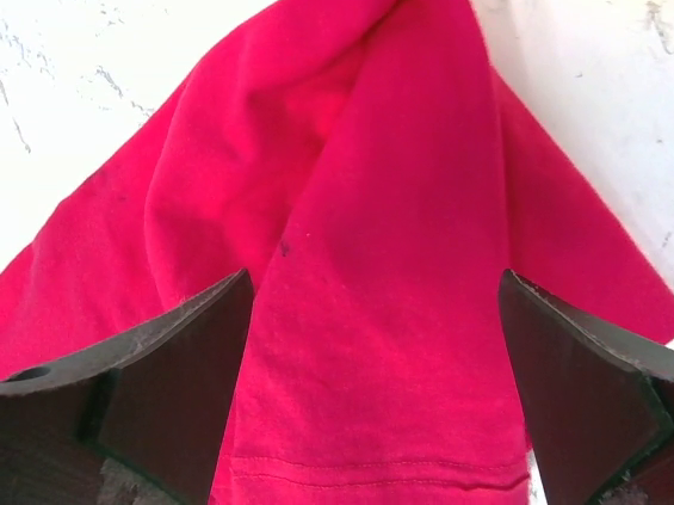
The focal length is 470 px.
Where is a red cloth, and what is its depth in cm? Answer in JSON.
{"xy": [346, 153], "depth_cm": 19.3}
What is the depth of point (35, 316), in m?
0.260
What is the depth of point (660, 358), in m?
0.080
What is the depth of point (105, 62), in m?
0.260
